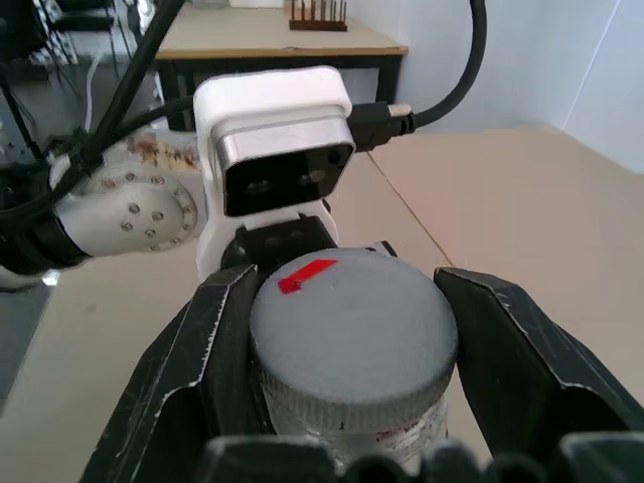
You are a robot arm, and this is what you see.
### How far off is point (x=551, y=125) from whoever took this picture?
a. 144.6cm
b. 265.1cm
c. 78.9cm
c.

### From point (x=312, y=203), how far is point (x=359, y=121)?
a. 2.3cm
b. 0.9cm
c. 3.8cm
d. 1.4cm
c.

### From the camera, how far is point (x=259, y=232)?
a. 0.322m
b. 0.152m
b.

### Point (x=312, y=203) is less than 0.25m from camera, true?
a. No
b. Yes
b.

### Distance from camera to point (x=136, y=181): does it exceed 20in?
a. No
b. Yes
a.

